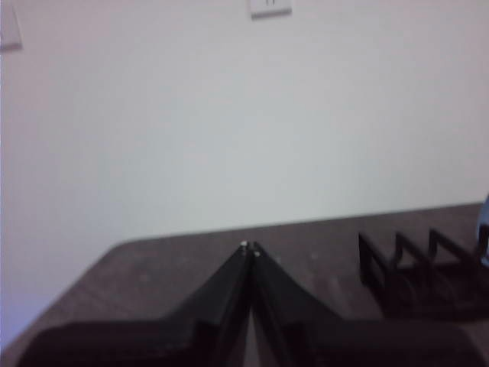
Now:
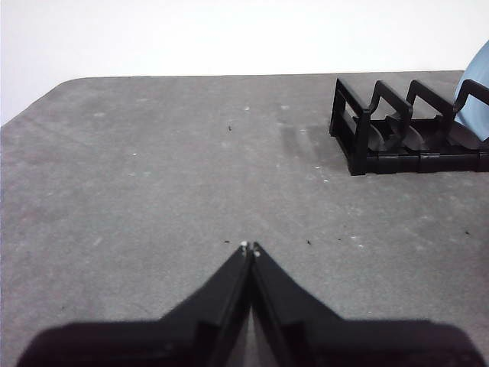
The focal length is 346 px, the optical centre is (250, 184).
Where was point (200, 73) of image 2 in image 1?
[233, 227]
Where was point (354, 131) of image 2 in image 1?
[382, 284]
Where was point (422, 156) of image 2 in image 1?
[456, 305]
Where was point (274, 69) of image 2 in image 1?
[300, 217]
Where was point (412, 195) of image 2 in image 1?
hidden
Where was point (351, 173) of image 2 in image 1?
hidden
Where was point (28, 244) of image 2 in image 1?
out of view
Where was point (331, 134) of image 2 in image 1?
[363, 285]
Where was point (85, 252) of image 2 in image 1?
out of view
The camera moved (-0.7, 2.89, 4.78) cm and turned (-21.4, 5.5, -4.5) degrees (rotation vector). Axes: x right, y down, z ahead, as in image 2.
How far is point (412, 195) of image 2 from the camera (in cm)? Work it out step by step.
In image 1: hidden, so can't triangulate
Depth ≈ 37.4 cm
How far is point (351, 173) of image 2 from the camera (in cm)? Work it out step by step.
In image 1: hidden, so can't triangulate
Depth ≈ 41.3 cm
